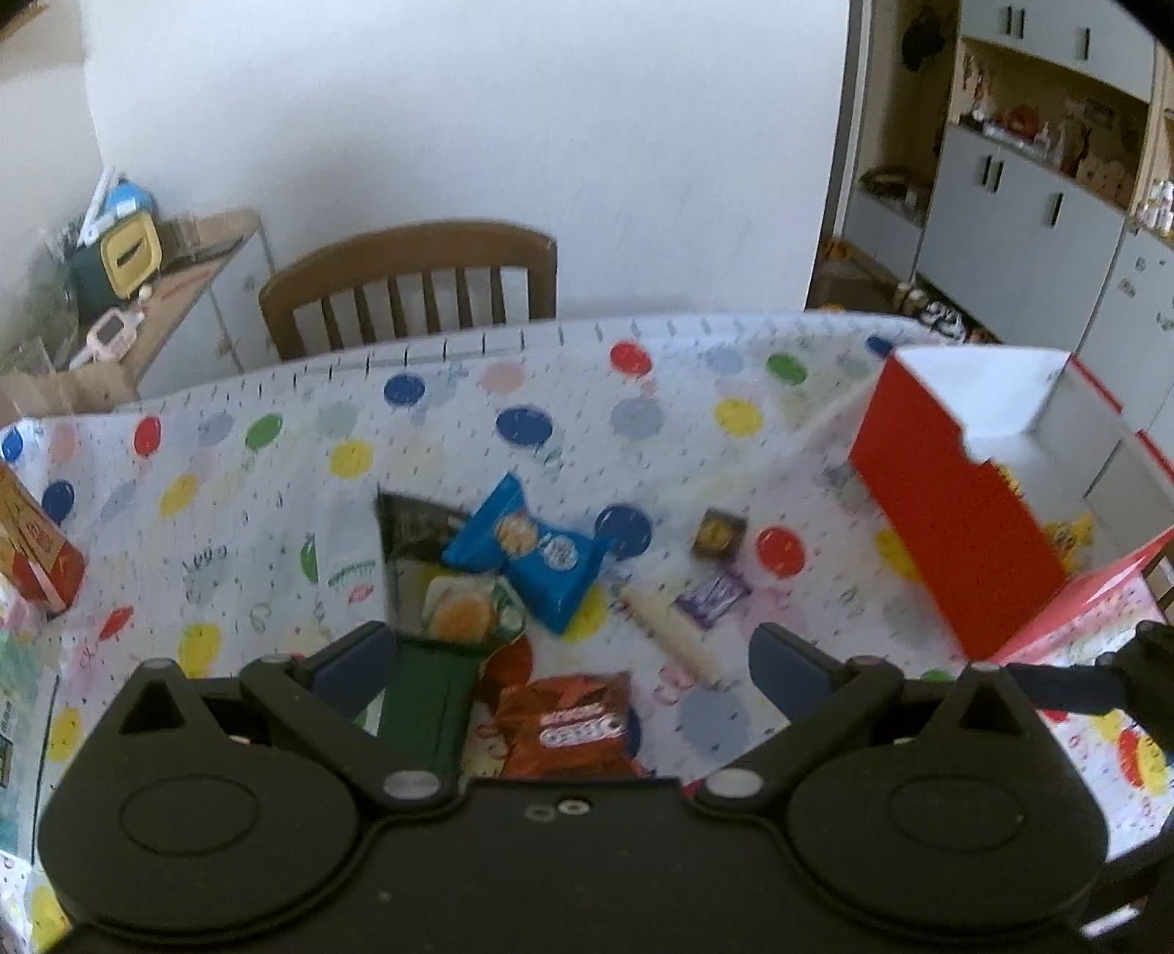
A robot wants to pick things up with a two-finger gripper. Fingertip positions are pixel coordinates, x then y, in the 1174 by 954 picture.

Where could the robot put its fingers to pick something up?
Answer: [[675, 549], [754, 566]]

